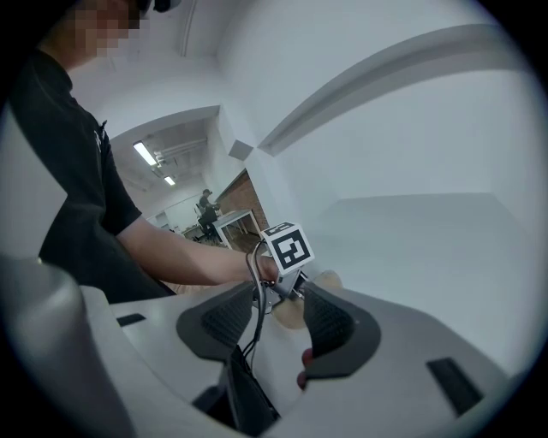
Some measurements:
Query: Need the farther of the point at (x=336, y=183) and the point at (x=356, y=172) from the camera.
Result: the point at (x=336, y=183)
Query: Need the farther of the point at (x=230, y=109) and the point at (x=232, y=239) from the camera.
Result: the point at (x=232, y=239)
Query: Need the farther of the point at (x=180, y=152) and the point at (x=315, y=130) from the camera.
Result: the point at (x=180, y=152)
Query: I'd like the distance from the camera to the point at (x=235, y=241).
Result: about 355.2cm
